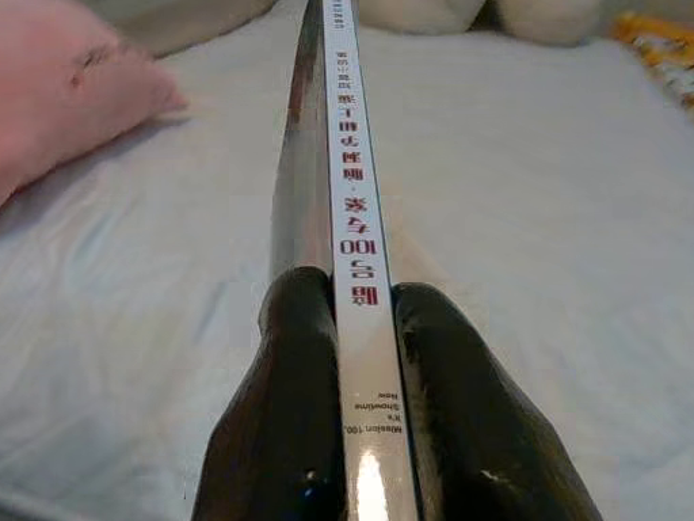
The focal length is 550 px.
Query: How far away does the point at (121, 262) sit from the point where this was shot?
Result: 41.3 centimeters from the camera.
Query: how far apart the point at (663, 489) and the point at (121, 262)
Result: It comes to 38.1 centimeters.
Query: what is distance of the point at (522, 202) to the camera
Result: Looks like 55.8 centimeters.
